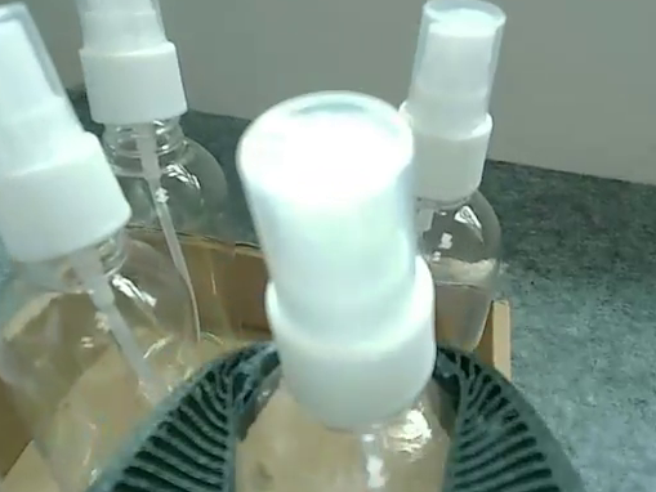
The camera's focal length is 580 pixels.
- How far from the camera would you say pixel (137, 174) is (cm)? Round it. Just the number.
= 16
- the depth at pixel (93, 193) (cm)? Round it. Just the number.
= 11
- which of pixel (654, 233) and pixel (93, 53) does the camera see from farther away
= pixel (654, 233)
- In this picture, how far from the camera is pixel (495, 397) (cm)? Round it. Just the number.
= 10
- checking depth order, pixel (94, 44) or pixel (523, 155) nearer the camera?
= pixel (94, 44)
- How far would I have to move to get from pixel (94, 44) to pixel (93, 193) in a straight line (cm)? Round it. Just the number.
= 5
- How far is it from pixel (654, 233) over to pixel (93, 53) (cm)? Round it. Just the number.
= 28
